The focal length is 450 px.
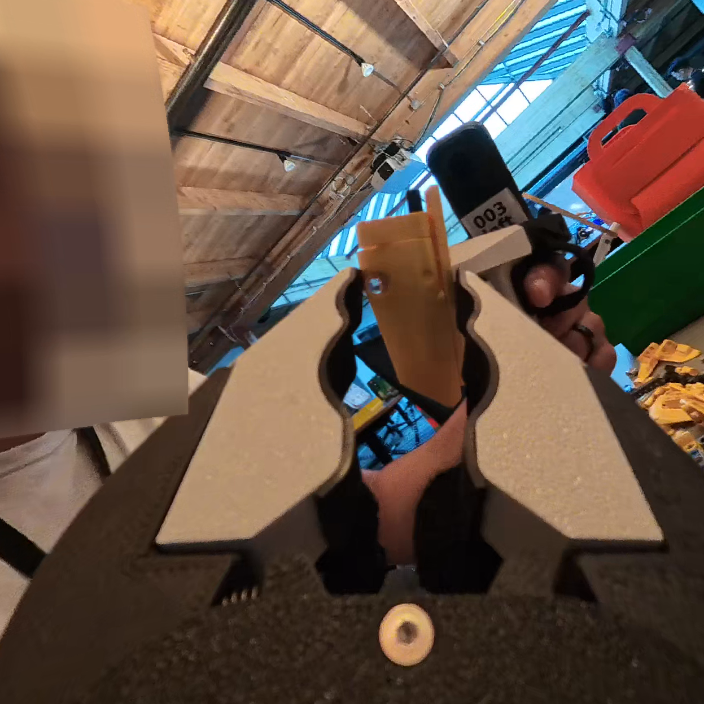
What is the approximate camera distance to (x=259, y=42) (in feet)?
11.34

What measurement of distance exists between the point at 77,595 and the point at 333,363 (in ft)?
0.18

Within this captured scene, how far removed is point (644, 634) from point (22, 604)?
74 millimetres

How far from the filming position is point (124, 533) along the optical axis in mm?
71

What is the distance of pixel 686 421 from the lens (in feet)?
1.04

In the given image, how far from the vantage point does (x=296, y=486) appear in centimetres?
7.3

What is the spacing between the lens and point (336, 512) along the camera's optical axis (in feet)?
0.24

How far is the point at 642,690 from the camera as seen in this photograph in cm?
4.4

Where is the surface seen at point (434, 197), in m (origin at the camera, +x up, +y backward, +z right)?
(0.051, -0.141, 0.028)

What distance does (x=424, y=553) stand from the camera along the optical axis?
0.20 metres

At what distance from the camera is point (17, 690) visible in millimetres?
57

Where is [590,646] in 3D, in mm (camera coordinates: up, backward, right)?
(-31, -48, 26)

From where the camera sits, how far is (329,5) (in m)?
3.49

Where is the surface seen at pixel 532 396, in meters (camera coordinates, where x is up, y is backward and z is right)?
(-0.008, -0.083, 0.035)
